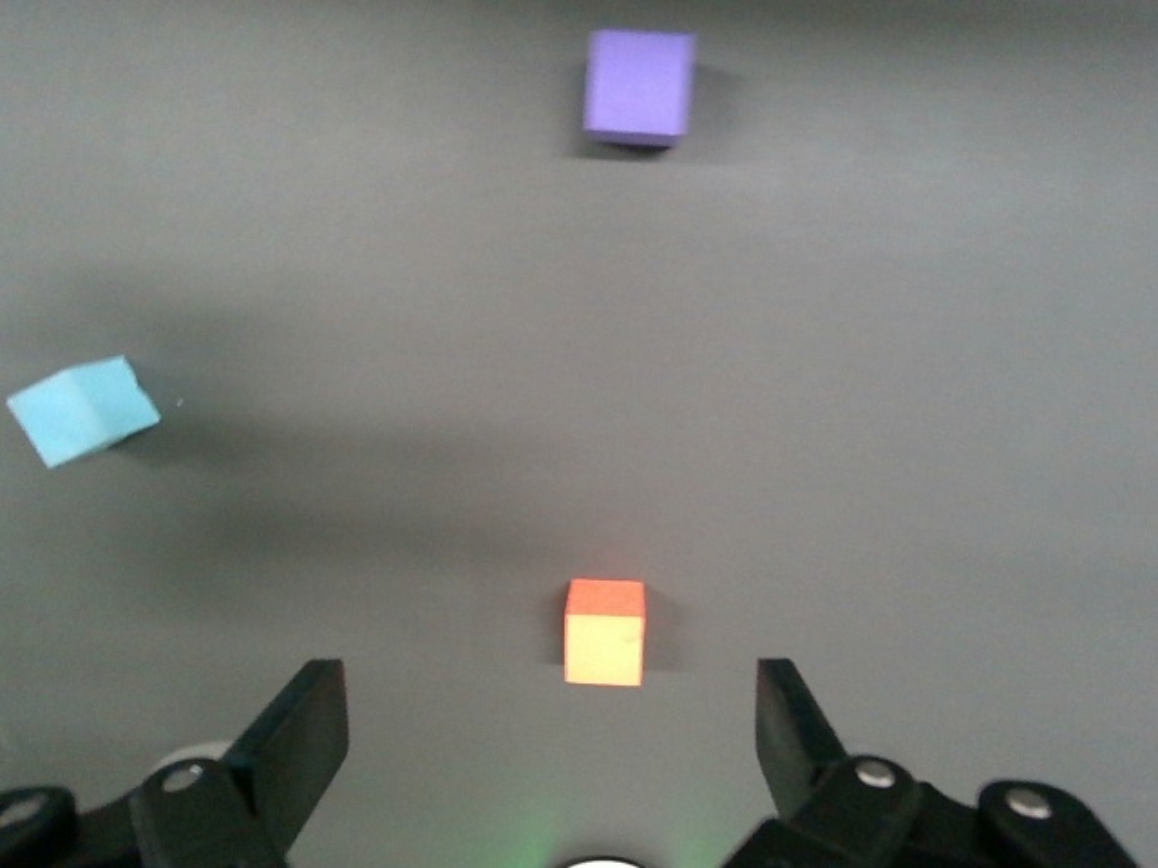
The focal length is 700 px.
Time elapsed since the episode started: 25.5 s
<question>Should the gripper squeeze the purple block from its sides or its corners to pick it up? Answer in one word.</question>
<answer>Sides</answer>
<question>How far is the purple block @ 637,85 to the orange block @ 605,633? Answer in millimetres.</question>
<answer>399 mm</answer>
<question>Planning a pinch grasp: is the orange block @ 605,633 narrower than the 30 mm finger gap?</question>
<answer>no</answer>
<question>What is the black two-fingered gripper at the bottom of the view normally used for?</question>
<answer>It is used for grasping and moving objects.</answer>
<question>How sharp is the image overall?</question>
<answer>Slightly soft and grainy</answer>
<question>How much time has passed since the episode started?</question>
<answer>25.5 seconds have passed since the episode started.</answer>
